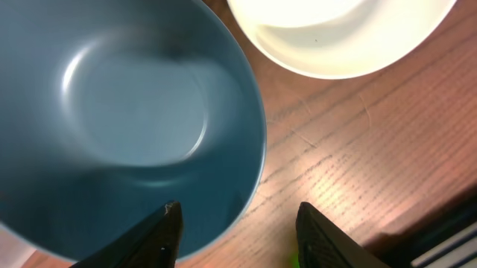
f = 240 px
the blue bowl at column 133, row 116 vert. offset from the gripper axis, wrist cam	up: 0.6 centimetres
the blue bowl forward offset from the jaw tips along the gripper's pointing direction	10.1 centimetres
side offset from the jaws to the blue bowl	left: 8.0 centimetres
